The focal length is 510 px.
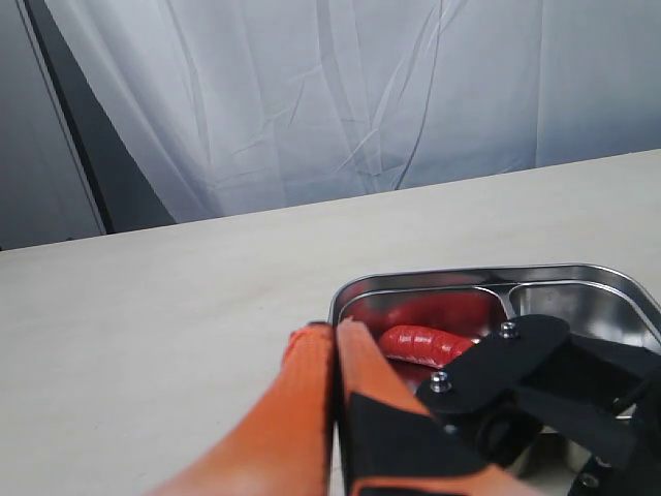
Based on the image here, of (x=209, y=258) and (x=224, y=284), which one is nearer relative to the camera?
(x=224, y=284)

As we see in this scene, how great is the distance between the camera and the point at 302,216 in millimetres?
678

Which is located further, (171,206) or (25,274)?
(171,206)

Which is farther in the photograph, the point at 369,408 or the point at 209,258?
the point at 209,258

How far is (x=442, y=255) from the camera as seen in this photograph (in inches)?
21.64

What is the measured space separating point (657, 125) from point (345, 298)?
27.54 inches

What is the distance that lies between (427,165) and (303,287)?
373 millimetres

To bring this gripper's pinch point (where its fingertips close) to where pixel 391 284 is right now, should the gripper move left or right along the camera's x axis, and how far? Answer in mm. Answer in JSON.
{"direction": "right", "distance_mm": 49}

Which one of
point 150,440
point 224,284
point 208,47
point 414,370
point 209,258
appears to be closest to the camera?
point 150,440

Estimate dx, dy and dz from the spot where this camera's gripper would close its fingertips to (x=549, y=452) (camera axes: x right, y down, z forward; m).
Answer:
(0.134, 0.107, 0.196)

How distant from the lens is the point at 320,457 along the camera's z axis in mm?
67

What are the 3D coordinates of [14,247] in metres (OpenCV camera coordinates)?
(-0.667, 0.047, 1.093)

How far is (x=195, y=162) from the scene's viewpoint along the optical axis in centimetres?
76.8

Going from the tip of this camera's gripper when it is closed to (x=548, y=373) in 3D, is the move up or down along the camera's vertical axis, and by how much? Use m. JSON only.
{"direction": "down", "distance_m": 0.027}

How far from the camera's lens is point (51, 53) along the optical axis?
94.4 cm

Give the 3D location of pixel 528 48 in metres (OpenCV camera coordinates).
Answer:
(0.289, -0.257, 0.745)

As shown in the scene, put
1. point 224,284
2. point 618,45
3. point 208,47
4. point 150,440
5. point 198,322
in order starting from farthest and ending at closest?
1. point 618,45
2. point 208,47
3. point 224,284
4. point 198,322
5. point 150,440

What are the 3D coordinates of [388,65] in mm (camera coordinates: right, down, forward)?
(86, -230, 735)

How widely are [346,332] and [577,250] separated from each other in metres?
0.491

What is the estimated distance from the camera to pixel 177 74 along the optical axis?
70.2cm

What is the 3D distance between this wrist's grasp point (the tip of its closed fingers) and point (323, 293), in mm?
391

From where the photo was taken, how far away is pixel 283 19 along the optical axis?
68.8cm

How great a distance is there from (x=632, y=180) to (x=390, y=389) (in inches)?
27.42

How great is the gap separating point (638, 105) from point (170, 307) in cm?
75.6

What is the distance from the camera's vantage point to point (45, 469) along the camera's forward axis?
357 mm

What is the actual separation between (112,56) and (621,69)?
0.743 metres

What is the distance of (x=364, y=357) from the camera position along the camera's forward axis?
97 mm
